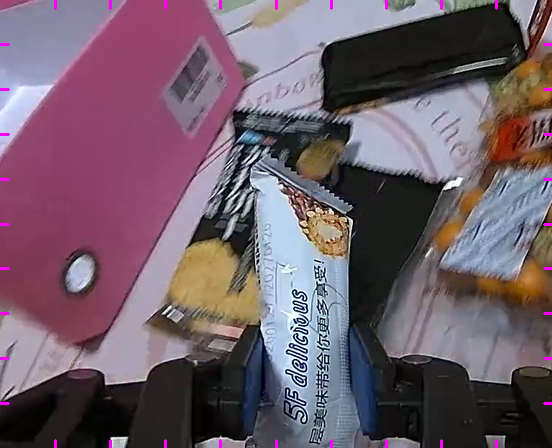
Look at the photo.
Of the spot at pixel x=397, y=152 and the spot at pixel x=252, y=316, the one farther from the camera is the spot at pixel x=397, y=152.
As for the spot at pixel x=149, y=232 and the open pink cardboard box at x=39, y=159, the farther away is the spot at pixel x=149, y=232.
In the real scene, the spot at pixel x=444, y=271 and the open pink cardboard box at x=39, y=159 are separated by 17.4 cm, point to point.
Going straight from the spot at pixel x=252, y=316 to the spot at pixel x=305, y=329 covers 7.5 cm.
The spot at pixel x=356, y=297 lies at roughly 21.3 cm from the camera.
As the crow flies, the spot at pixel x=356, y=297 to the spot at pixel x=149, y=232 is 12.6 cm.
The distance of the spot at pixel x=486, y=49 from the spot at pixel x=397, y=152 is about 7.5 cm.
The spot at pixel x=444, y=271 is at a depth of 19.2 cm.
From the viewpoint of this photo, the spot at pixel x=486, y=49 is 25.6 cm away.
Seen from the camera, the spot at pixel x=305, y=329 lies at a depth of 13.3 cm.
